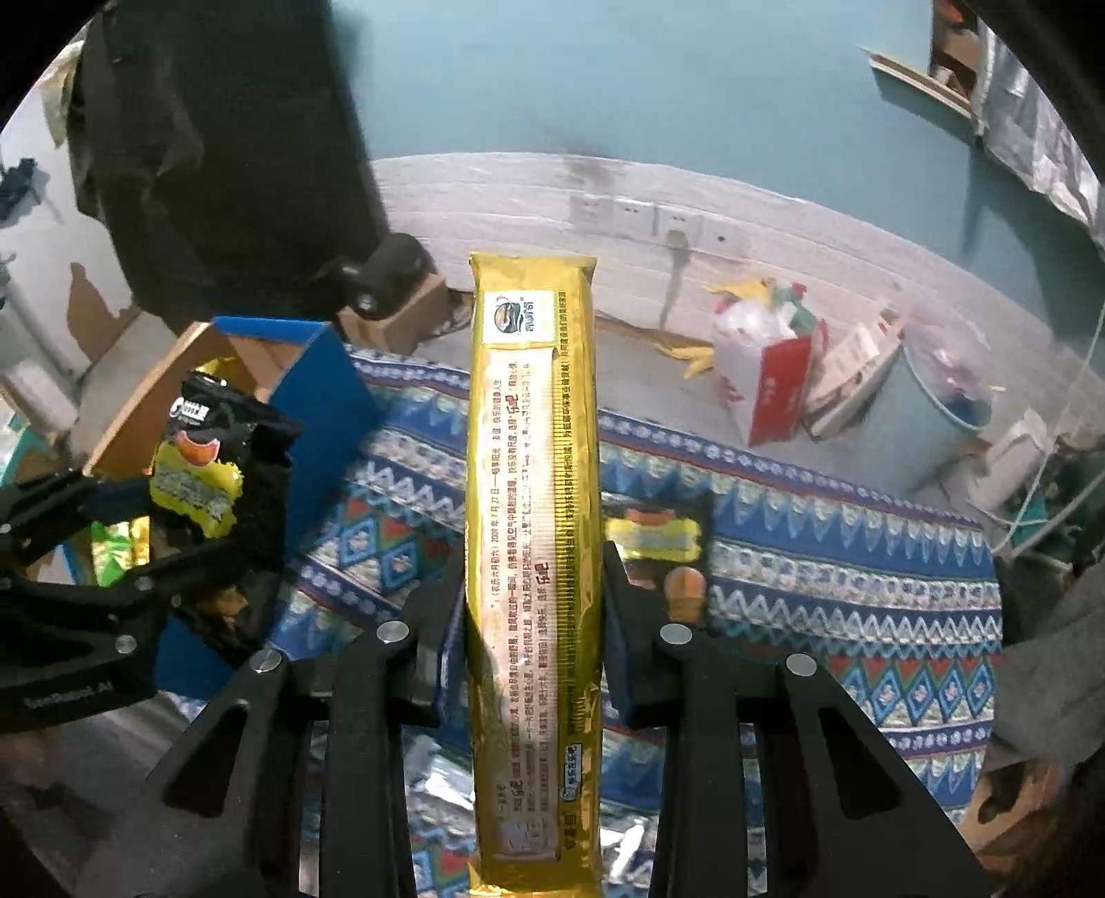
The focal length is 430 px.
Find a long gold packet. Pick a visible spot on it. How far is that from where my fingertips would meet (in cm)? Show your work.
Where the fingertips would meet: at (538, 565), depth: about 12.9 cm
Long gold packet: at (531, 500), depth: about 10.0 cm
Ahead = object depth - fingertip depth = 10.0 - 12.9 = -2.9 cm
Right of the fingertips: about -0.2 cm
Down from the fingertips: about -2.4 cm
Distance = sqrt(ahead^2 + right^2 + down^2) = sqrt((-2.9)^2 + (-0.2)^2 + (-2.4)^2) = 3.8 cm
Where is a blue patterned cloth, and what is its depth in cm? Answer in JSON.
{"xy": [876, 584], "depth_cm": 24.8}
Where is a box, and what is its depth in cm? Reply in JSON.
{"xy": [761, 381], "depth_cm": 61.5}
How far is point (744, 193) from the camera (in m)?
0.581
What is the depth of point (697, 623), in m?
0.251
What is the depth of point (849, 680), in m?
0.218
